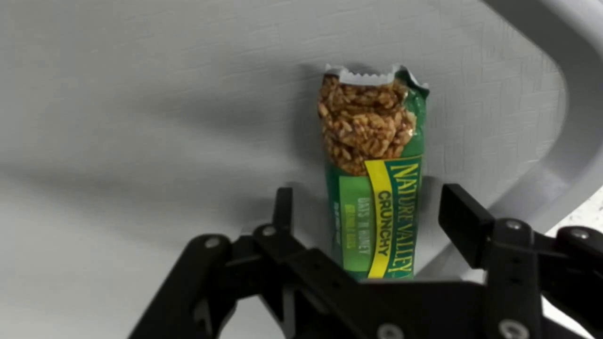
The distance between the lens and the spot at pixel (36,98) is 16.5 centimeters.
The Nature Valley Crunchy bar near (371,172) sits 14.4 centimeters from the camera.
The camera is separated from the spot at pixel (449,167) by 16.9 centimeters.
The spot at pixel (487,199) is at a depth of 17.5 centimeters.
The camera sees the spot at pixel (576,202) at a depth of 15.6 centimeters.
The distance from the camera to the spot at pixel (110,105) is 16.4 centimeters.
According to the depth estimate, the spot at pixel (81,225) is 19.7 centimeters from the camera.
